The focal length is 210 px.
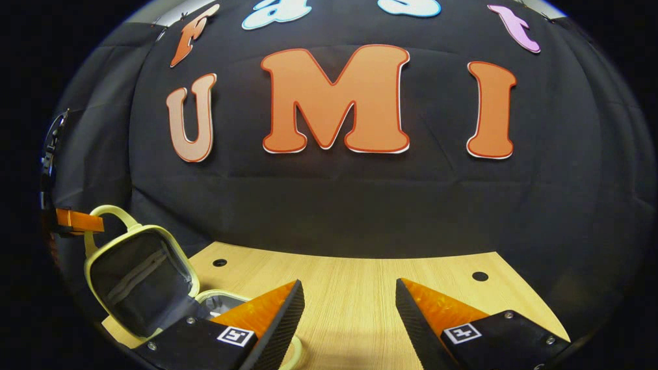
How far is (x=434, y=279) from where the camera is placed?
47.0cm

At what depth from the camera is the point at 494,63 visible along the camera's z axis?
12.94 inches

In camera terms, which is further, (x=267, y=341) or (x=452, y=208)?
(x=452, y=208)

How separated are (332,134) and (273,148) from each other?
6.21 inches

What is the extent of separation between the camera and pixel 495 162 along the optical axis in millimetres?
418

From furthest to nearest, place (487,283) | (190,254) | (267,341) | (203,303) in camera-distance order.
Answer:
(190,254), (487,283), (203,303), (267,341)

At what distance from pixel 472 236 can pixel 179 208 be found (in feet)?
3.345

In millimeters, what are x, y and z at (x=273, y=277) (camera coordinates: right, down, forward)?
(-161, 291, 521)

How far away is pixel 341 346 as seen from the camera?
0.287 meters

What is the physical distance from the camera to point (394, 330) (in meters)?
0.318

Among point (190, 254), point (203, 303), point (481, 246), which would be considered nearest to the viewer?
point (203, 303)

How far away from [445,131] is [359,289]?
0.493 meters

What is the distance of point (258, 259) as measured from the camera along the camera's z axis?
605 millimetres

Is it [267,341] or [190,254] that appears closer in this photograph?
[267,341]

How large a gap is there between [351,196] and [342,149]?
0.136 metres

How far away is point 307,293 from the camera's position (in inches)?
18.06

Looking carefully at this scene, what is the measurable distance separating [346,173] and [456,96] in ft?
1.157

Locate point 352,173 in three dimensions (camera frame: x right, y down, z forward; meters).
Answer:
(0.055, -0.032, 0.501)

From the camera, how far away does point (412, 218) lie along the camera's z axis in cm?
51.9

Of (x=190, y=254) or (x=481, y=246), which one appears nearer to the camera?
(x=481, y=246)

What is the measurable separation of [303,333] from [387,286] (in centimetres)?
25.9

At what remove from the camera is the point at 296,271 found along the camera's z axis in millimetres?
554

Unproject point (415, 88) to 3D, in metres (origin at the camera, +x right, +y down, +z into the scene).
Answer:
(0.194, -0.255, 0.406)
